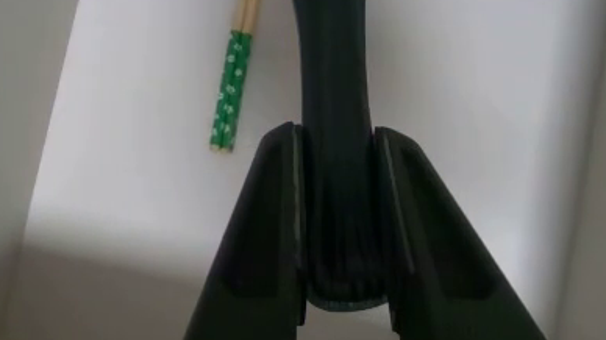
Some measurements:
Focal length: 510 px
Check whether the distance from the camera to point x=449, y=119 exceeds 10 cm. Reply YES or NO.
YES.
Please tell me the depth of point x=563, y=58 as seen from the camera.
30.8 cm.
Is the camera more than 10 cm away from point x=33, y=212? Reply YES or NO.
YES.
Please report the distance between the lens and point x=39, y=261.
31.9 cm.
What's the camera depth reading for point x=97, y=256?
31.8 cm.
For this image, determine the depth of point x=231, y=16.
31.8 cm.
